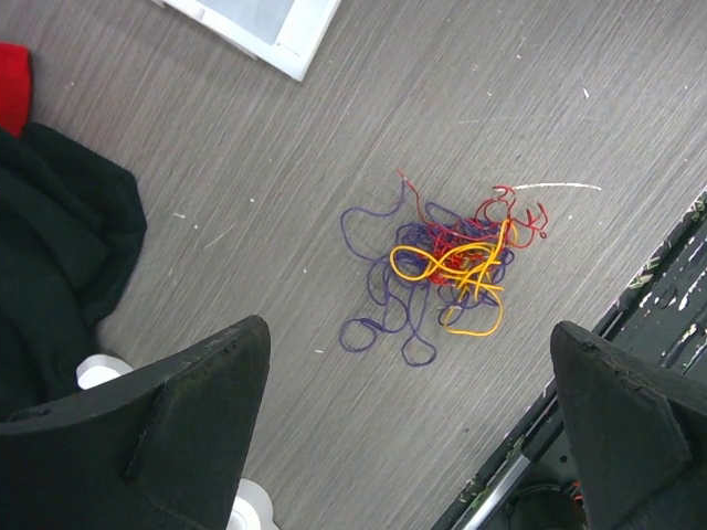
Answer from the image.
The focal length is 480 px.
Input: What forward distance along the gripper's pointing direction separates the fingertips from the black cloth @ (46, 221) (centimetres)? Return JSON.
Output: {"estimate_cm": 16.2}
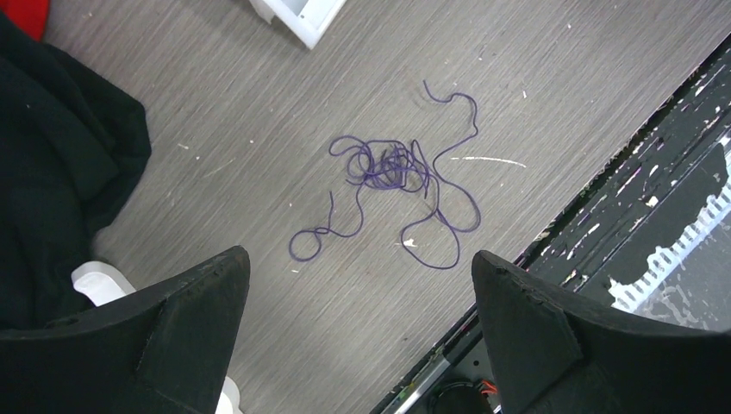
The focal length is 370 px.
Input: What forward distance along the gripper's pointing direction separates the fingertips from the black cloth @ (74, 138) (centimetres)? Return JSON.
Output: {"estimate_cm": 14.5}
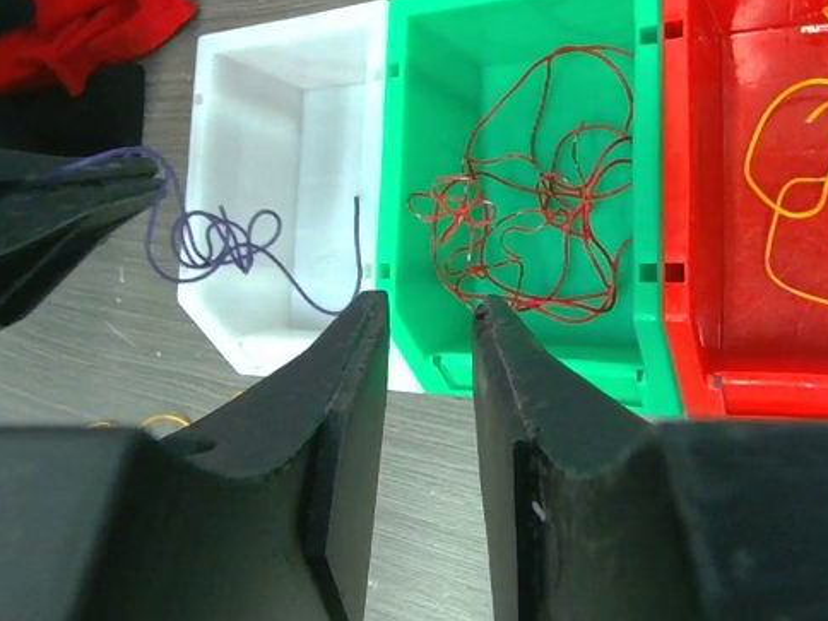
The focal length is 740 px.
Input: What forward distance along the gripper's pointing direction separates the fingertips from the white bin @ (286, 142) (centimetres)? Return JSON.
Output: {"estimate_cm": 23.4}
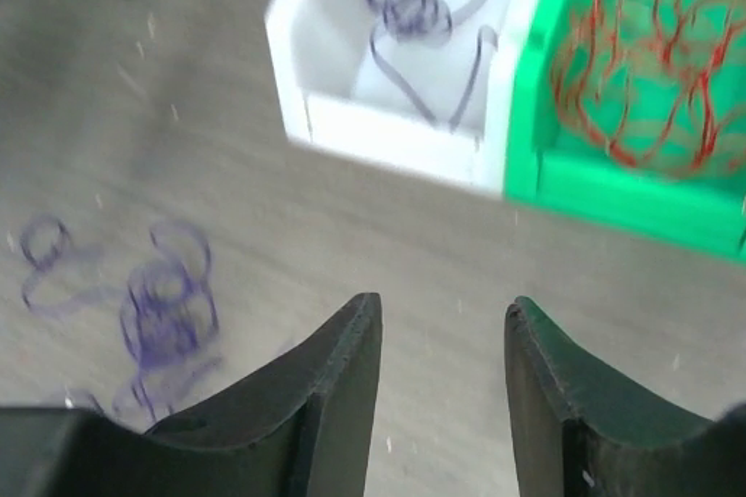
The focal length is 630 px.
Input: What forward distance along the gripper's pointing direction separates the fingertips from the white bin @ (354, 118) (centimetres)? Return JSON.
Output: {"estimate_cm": 15.7}
